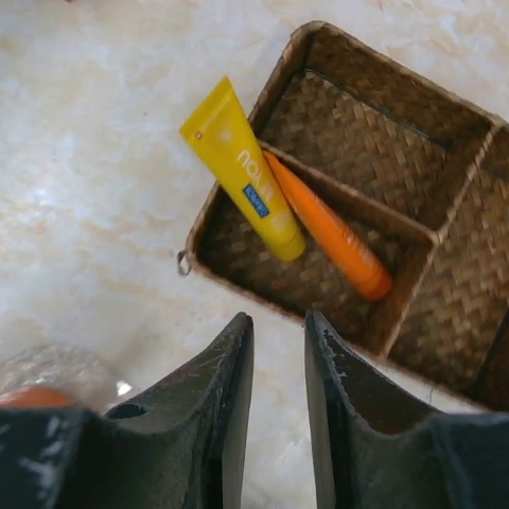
Suppose a half-photo thumbnail must include the part of the brown wicker divided basket at pixel 479,212. Which half, left or right, should it show? Format: JSON
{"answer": "right"}
From the wrist camera's view, which side of the orange tube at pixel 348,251 faces toward the gripper: right or left? Format: JSON
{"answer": "left"}
